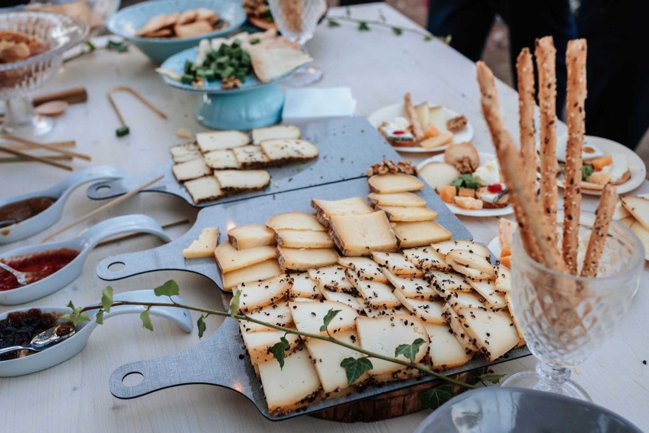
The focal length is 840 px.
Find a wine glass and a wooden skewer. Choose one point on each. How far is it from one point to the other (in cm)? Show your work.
Wine glass: at (572, 307), depth ≈ 61.1 cm
Wooden skewer: at (103, 208), depth ≈ 92.8 cm
Difference in the image plane ≈ 43.2 cm
Depth difference = 92.8 − 61.1 = 31.7 cm
Total distance = √(difference in the image plane² + depth difference²) = √(43.2² + 31.7²) = 53.6 cm
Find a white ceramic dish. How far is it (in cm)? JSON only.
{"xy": [400, 112], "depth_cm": 116.0}
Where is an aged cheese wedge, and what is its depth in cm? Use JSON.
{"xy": [317, 314], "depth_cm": 72.5}
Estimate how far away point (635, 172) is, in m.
0.95
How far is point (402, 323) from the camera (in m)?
0.72
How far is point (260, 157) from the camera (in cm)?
99.7
